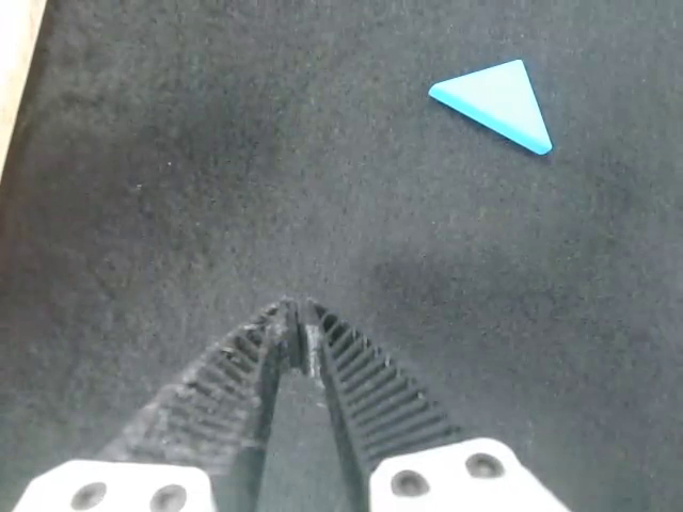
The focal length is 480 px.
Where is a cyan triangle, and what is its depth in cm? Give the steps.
Position in the image: (497, 100)
Opposite edges: (486, 126), (522, 61)
Apparent size = √((522 − 486)² + (126 − 61)²) = 74 px
Real size ≈ 2.6 cm
Depth = focal length × real size ÷ apparent size = 480 × 2.6 ÷ 74 = 16.9 cm
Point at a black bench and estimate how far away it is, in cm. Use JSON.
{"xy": [160, 160], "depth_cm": 17.1}
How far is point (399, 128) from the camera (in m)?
0.179
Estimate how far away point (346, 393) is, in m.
0.097
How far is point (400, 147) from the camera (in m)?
0.178
